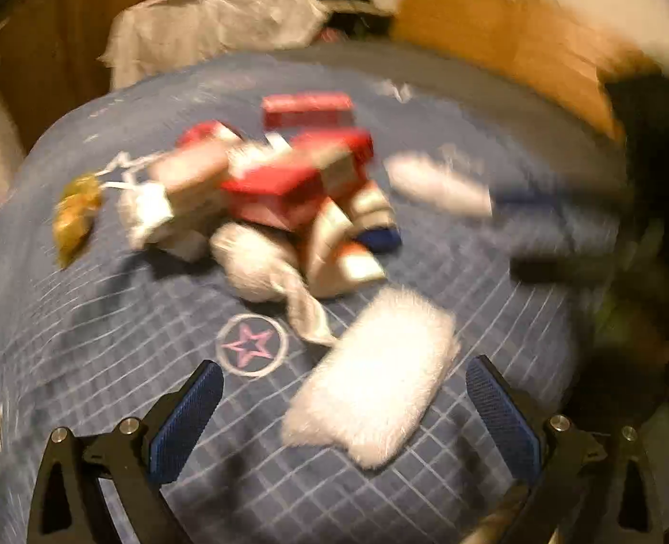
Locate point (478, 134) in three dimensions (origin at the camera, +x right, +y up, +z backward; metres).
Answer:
(0.248, 0.243, -0.428)

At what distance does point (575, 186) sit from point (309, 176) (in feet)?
0.533

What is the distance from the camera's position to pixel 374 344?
143 mm

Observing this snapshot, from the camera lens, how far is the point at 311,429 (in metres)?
0.123

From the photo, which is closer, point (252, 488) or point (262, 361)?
point (252, 488)

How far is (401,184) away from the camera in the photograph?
0.243m

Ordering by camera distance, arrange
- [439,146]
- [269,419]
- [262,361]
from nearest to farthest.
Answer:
[269,419]
[262,361]
[439,146]

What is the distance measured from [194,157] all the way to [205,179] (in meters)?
0.023

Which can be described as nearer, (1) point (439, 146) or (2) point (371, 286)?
(2) point (371, 286)

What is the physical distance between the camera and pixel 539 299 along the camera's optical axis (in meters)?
0.185

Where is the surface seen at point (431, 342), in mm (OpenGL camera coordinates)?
(50, -36, -142)

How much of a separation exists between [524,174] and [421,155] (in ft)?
0.527

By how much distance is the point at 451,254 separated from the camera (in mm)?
206

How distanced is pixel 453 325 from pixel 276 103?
0.376m

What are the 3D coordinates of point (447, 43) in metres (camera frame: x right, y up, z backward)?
(0.581, 1.229, -1.130)

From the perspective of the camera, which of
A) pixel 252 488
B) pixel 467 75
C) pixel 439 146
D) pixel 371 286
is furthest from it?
pixel 467 75

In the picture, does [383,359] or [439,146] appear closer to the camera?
[383,359]

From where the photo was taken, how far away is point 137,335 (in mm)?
153

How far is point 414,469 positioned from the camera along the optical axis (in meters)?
0.114

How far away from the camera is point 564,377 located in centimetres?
14.5

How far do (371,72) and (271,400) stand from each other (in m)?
0.830

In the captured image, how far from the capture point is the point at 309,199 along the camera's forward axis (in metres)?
0.154

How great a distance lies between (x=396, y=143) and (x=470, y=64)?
120.7 cm
